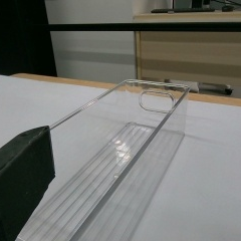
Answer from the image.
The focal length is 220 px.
Does the gap between the lens and the tray wall near (87, 166) exceed 0.1 m? True or false? True
Tell me the depth offset from point (11, 212) to point (236, 208). Answer in a sentence. The additional distance from the camera to point (236, 208), beyond point (11, 212), is 0.128 m.
depth of point (131, 149)
Answer in a sentence. The distance between the lens and point (131, 149) is 0.292 m.
